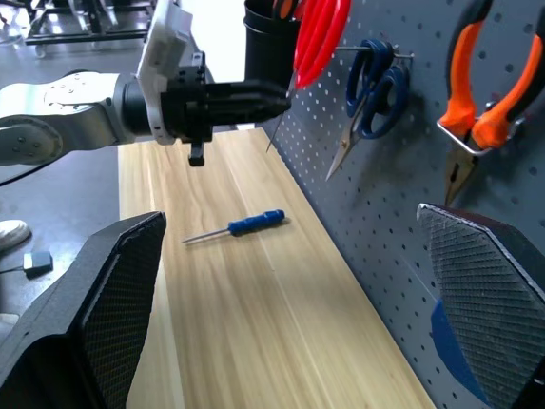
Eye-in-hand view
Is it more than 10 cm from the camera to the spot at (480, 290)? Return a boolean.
False

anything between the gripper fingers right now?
no, the gripper is open and empty

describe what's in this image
A wrist camera view of a wooden work surface with a small blue-handled screwdriver on it, beside a grey pegboard with hanging hand tools, with another robot arm at the upper left.

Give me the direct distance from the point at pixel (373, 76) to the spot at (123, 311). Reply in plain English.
Close to 32.0 cm.

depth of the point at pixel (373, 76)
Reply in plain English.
I'd say 33.6 cm.

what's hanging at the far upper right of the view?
pliers with orange and black handles

